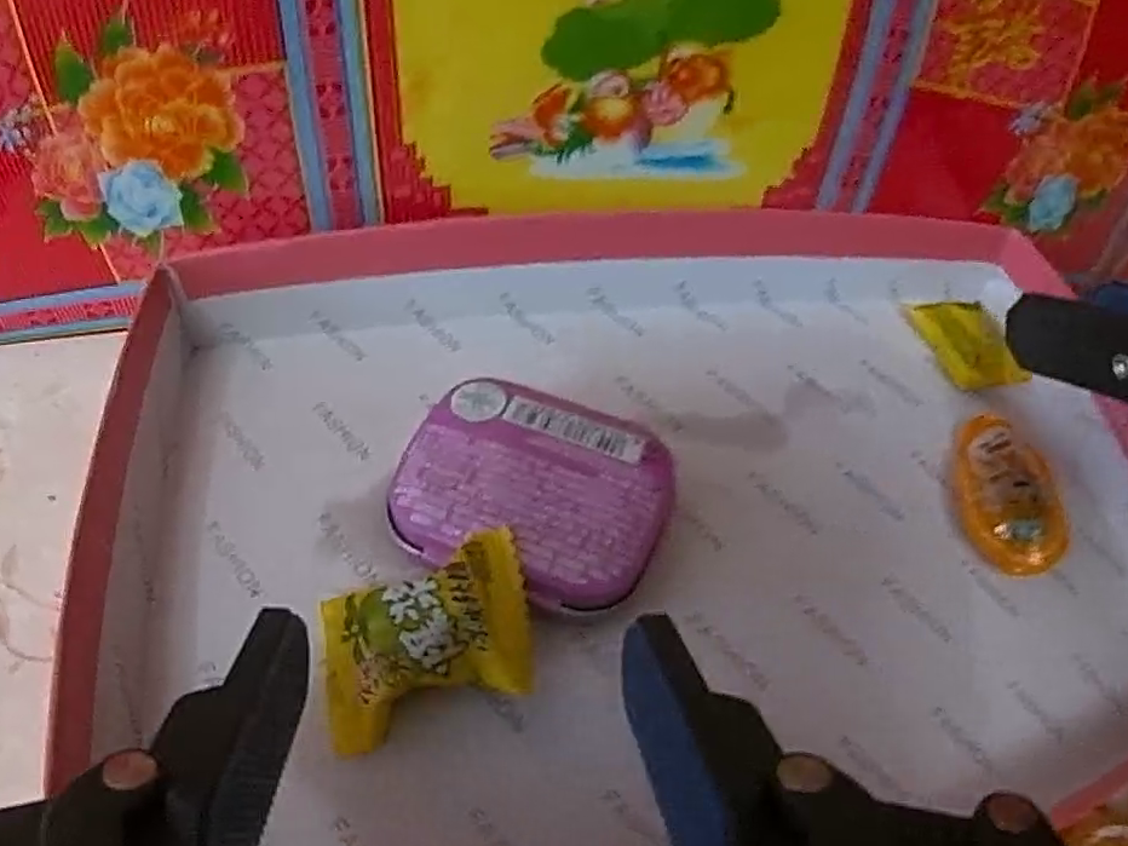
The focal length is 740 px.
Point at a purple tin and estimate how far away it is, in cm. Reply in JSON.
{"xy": [534, 495], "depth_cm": 15.1}
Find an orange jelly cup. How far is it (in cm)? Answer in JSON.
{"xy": [1008, 495], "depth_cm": 14.9}
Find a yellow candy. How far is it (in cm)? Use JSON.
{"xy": [964, 344], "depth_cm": 18.5}
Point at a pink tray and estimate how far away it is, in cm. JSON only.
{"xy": [92, 531], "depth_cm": 13.6}
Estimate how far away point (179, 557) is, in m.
0.162
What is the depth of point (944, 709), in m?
0.134
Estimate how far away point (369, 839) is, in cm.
12.6
